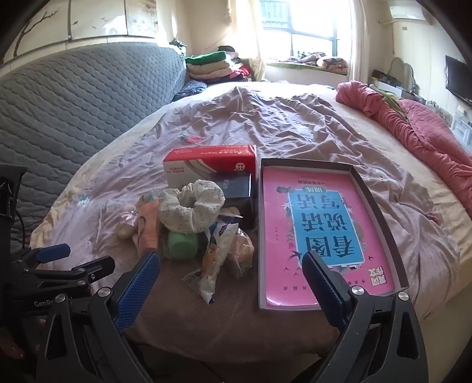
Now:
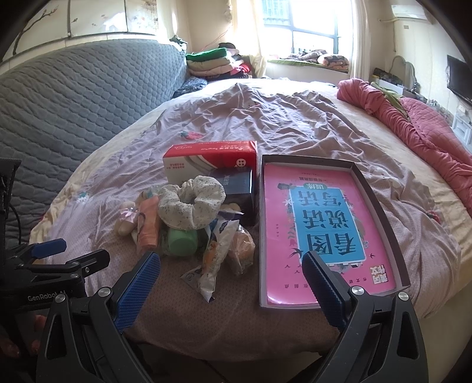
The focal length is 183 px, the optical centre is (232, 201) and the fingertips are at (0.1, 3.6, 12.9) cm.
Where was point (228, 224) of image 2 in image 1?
[227, 227]
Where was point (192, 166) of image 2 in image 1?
[192, 170]
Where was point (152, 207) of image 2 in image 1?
[153, 211]
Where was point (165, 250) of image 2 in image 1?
[165, 253]
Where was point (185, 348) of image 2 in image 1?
[187, 350]
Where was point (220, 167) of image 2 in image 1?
[220, 171]
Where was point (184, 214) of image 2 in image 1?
[185, 217]
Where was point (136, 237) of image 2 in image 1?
[136, 240]
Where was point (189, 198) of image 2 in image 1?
[189, 202]
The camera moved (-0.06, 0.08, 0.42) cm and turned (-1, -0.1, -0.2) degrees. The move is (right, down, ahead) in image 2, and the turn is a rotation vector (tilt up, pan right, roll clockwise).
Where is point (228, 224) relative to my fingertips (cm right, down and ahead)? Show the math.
In image 1: (227, 227)
Lens distortion: small
With the camera's turn undone = (227, 227) rotated by (1, 0.1, 0.2) degrees = (227, 224)
Disparity in x = 227 − 228 = -1 px, too small to triangulate
Depth ≈ 21.6 cm
Right of the camera = (x − centre x) × depth ÷ focal length = (228 − 232) × 21.6 ÷ 183 = -0.5 cm
Down from the camera = (y − centre y) × depth ÷ focal length = (224 − 201) × 21.6 ÷ 183 = 2.7 cm
Offset = (right, down, depth) − fingertips = (-0.5, 2.7, 21.6) − (0.1, 3.6, 12.9) = (-0.6, -0.9, 8.7) cm
Would the fingertips close on that exact spot? no
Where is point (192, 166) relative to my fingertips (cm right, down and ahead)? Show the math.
In image 1: (192, 170)
Lens distortion: small
With the camera's turn undone = (192, 170) rotated by (1, 0.1, 0.2) degrees = (192, 167)
Disparity in y = 167 − 166 = 1 px, too small to triangulate
Depth ≈ 32.6 cm
Right of the camera ≈ -7.3 cm
Down from the camera ≈ -6.5 cm
Offset = (right, down, depth) − fingertips = (-7.3, -6.5, 32.6) − (0.1, 3.6, 12.9) = (-7.4, -10.1, 19.7) cm
Would the fingertips close on that exact spot? no
